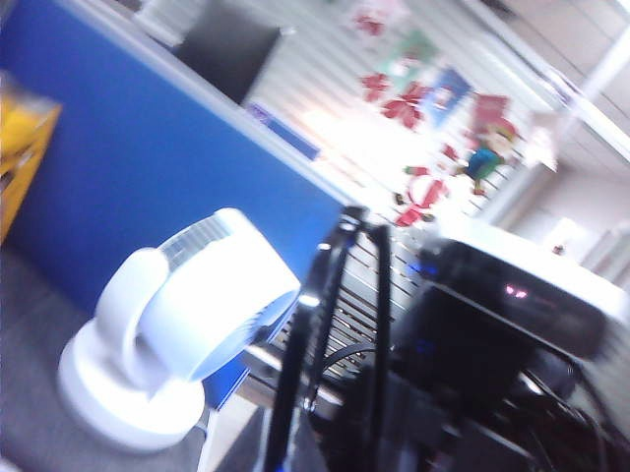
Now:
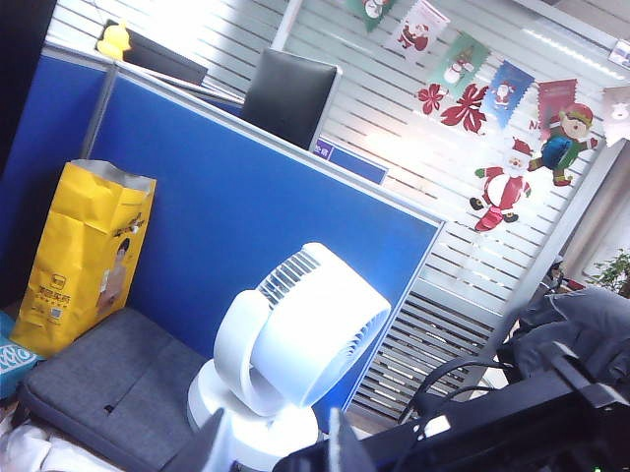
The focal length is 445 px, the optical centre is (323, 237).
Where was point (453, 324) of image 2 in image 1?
[358, 310]
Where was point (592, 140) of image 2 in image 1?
[512, 157]
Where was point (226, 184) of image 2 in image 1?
[141, 128]
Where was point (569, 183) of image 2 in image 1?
[483, 193]
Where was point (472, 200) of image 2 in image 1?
[395, 194]
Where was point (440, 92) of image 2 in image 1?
[385, 83]
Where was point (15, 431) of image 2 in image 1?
out of view
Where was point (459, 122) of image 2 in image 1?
[396, 116]
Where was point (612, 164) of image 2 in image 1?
[526, 184]
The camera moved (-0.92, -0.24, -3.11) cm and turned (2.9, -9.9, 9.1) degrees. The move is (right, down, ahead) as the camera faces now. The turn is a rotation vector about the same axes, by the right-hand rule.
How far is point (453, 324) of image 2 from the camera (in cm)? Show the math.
Same point in image 1: (358, 310)
Lens distortion: small
Corrected for the turn = (358, 310) rotated by (-2.9, 9.9, -9.1) degrees = (451, 323)
Disparity in x = 451 - 453 = -2 px, too small to triangulate
Depth by eye: about 184.0 cm
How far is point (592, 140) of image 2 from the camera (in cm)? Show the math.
Same point in image 1: (512, 157)
Lens distortion: small
Corrected for the turn = (512, 157) rotated by (-2.9, 9.9, -9.1) degrees = (593, 136)
Disparity in y = 136 - 140 = -4 px, too small to triangulate
Depth by eye: about 165.4 cm
